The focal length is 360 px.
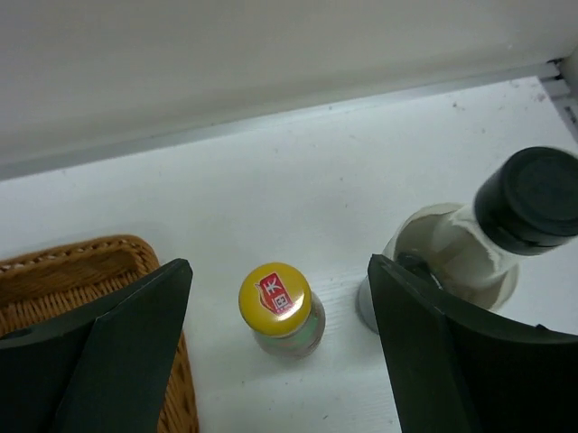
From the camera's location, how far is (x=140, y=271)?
0.298m

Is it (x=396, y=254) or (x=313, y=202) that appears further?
(x=313, y=202)

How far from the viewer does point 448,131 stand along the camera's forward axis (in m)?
0.408

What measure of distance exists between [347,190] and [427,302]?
0.299 meters

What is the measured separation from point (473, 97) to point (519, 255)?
0.368m

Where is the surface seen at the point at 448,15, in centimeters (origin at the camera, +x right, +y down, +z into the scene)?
(16.6, -21.4, 36.8)

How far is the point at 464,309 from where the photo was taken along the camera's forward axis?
0.288ft

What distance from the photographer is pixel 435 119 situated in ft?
1.362

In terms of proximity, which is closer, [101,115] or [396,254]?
[396,254]

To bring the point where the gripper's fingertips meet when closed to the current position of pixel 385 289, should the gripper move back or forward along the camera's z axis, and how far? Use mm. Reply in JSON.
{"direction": "back", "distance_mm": 25}

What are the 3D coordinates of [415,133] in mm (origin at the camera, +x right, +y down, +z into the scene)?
(145, -99, 409)

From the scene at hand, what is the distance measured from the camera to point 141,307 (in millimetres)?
100

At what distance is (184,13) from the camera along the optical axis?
1.019ft

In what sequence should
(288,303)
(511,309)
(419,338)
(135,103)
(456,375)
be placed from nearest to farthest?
(456,375) → (419,338) → (288,303) → (511,309) → (135,103)

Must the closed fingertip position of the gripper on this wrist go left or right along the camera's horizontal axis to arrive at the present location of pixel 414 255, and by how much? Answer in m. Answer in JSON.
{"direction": "right", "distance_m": 0.067}

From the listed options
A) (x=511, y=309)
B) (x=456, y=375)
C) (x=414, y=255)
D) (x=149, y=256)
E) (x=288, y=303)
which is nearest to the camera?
(x=456, y=375)

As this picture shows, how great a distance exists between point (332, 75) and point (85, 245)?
1.052 ft

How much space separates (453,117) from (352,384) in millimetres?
317

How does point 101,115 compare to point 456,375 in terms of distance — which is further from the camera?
point 101,115

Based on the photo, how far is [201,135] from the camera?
0.427 m

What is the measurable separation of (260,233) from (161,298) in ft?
0.845

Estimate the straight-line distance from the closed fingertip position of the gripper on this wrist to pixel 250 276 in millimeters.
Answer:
22

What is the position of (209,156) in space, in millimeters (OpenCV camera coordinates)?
(-94, -73, 411)

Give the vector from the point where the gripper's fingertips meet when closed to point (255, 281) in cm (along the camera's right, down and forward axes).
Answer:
(-1.1, 0.9, 1.3)

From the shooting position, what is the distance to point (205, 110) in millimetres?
439

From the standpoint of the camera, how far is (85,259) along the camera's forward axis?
1.030ft

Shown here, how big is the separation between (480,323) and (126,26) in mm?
357
